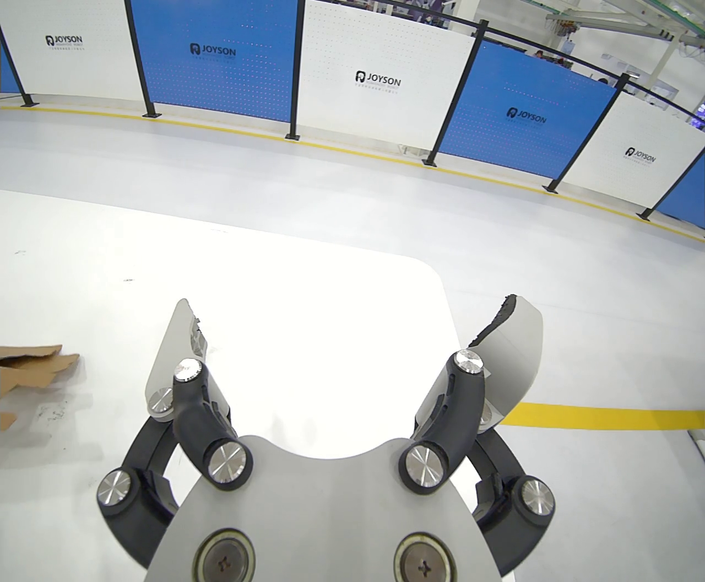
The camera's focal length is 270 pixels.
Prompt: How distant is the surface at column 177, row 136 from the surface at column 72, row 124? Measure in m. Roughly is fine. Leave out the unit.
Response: 0.9

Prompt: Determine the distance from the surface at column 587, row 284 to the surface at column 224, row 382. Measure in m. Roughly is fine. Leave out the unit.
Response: 2.3

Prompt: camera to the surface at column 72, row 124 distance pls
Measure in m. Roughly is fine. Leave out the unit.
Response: 2.1

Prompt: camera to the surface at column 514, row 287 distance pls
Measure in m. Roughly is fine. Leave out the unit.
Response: 1.5

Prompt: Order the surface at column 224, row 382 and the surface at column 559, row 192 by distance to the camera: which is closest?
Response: surface at column 224, row 382

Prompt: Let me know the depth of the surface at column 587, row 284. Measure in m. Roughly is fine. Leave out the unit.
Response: 1.6

